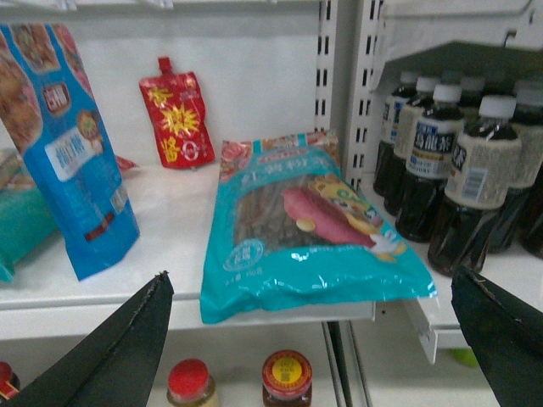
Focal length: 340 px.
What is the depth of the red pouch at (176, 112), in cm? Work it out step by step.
Physical size ≈ 17.4 cm
Opposite edges: (161, 58), (192, 166)
Size in the image = √((192 − 161)² + (166 − 58)²) = 112 px
Distance from the camera = focal length × physical size / size in the image = 340 × 17.4 / 112 = 52.8 cm
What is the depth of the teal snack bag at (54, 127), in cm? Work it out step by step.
Physical size ≈ 22.7 cm
Opposite edges: (18, 24), (103, 269)
Size in the image = √((103 − 18)² + (269 − 24)²) = 259 px
Distance from the camera = focal length × physical size / size in the image = 340 × 22.7 / 259 = 29.8 cm
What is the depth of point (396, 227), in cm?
50.5
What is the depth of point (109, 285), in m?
0.337
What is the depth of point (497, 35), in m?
0.242
